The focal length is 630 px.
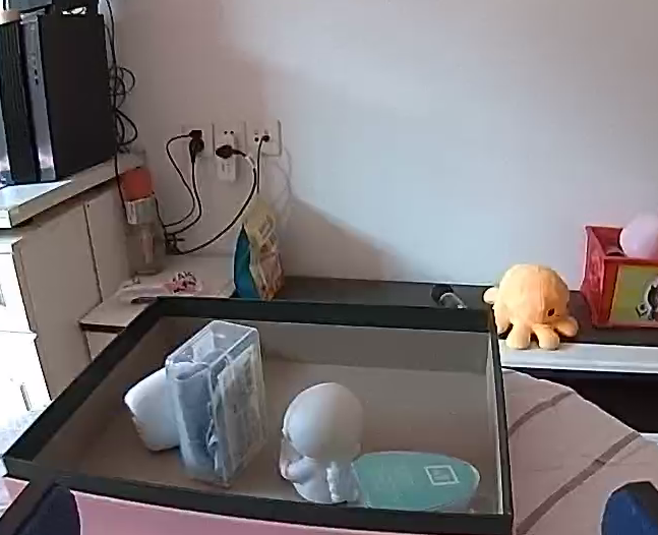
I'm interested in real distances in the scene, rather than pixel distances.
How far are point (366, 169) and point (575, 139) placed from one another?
48.2 centimetres

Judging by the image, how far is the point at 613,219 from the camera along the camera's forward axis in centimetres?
134.6

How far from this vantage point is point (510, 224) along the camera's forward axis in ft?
4.603

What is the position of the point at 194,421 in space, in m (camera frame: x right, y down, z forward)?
(-0.078, 0.089, 0.351)

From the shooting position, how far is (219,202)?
4.951 feet

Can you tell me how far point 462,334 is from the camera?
473 millimetres

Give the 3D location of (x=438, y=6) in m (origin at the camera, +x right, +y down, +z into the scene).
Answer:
(0.238, -0.575, 1.283)

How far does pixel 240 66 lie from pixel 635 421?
1.156 metres

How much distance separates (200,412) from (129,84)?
52.22 inches

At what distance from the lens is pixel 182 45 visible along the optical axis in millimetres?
1420

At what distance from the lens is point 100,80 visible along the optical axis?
4.495ft

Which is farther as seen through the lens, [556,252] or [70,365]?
[556,252]

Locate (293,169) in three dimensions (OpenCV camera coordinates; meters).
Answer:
(-0.084, -0.231, 1.469)

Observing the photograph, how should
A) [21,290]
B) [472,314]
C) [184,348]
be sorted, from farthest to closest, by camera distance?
[21,290]
[472,314]
[184,348]

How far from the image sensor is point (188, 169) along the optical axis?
1502 millimetres

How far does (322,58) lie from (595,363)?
2.863 ft

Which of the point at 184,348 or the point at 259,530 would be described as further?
the point at 184,348

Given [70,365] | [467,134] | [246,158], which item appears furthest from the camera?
[246,158]

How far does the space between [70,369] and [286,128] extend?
0.727 metres

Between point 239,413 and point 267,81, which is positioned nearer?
point 239,413

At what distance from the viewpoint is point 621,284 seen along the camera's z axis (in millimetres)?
1187

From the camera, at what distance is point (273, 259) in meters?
1.445

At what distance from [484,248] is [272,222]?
0.499 meters
